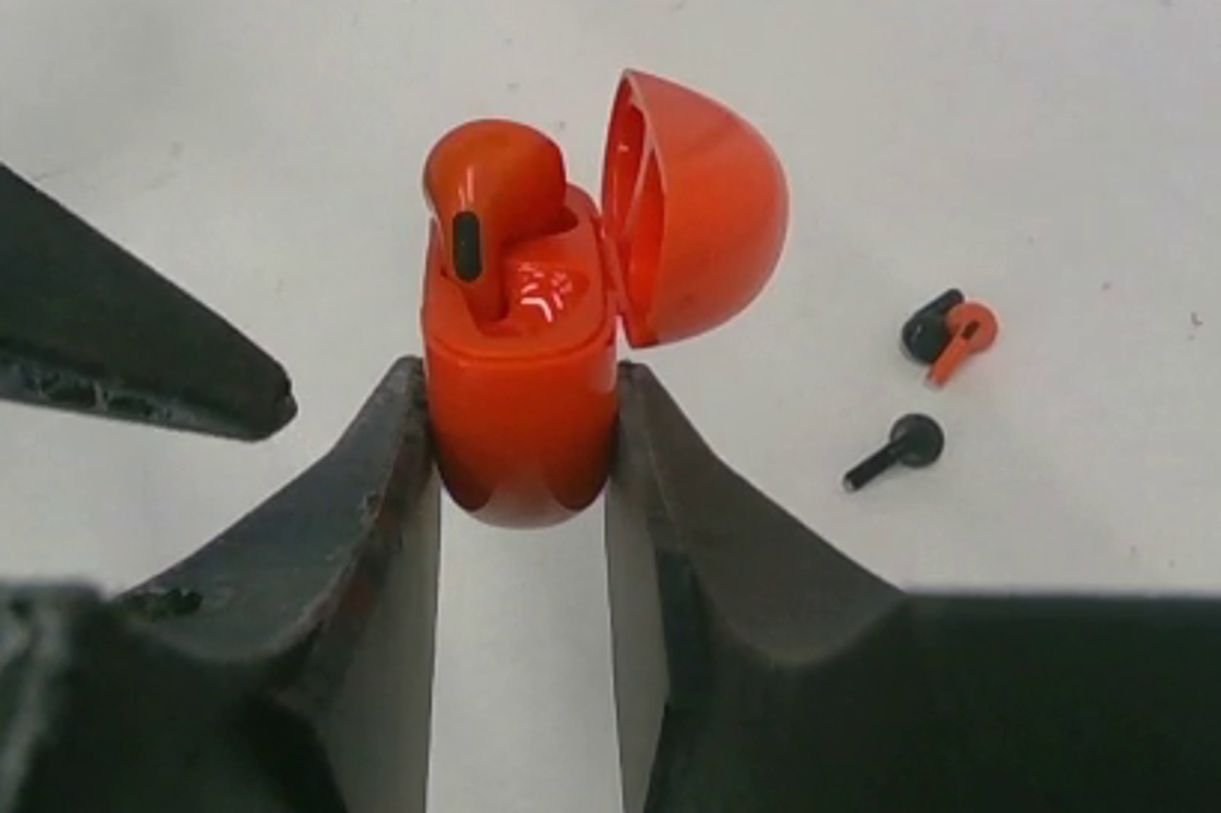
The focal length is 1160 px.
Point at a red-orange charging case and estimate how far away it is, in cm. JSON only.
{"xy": [677, 248], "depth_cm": 10.9}
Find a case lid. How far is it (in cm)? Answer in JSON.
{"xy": [692, 180], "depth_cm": 11.1}
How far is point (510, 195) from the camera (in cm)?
12.8
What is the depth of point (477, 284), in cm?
12.1
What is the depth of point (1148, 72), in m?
0.448
